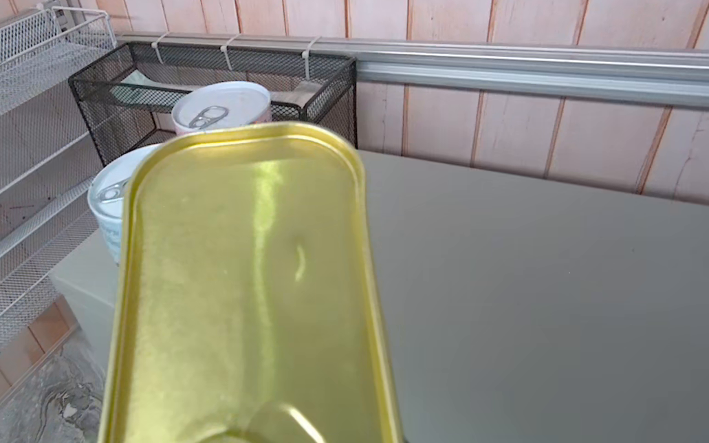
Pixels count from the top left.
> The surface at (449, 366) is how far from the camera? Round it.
around 24 cm
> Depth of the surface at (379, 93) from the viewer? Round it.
around 53 cm
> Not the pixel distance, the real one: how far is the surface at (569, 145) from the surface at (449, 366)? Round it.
around 33 cm
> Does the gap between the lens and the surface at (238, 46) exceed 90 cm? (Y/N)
N
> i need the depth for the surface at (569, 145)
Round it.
around 50 cm
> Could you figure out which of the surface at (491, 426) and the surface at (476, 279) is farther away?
the surface at (476, 279)
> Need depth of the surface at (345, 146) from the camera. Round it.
around 10 cm
